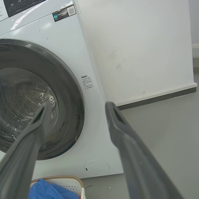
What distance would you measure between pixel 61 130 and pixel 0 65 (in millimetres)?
310

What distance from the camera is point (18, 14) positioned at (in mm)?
364

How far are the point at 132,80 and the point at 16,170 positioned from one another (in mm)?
1090

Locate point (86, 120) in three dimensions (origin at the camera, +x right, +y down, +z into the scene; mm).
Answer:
(-49, 79, 518)

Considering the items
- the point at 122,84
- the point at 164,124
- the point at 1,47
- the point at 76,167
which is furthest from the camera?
the point at 122,84

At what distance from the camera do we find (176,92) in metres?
1.150

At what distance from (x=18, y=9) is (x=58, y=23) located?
5.00 inches

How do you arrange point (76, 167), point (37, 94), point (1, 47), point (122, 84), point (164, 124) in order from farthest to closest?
point (122, 84)
point (164, 124)
point (76, 167)
point (37, 94)
point (1, 47)

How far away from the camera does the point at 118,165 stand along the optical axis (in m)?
0.632

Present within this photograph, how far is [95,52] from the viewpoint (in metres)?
0.981

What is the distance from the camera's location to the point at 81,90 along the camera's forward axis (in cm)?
45.1

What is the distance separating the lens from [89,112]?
504mm

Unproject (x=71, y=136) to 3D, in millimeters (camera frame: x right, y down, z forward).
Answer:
(-102, 134, 493)

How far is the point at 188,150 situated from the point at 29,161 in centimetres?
83.4

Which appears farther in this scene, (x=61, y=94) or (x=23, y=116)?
(x=23, y=116)

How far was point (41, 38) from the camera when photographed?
0.390m

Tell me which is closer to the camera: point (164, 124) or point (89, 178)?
point (89, 178)

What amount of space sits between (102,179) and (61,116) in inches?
16.06

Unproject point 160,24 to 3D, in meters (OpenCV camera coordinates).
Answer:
(0.391, -0.490, 0.940)

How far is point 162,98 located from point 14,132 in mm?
1070

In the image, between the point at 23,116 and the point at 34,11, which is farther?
the point at 23,116

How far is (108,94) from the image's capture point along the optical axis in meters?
1.130

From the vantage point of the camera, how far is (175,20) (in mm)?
936
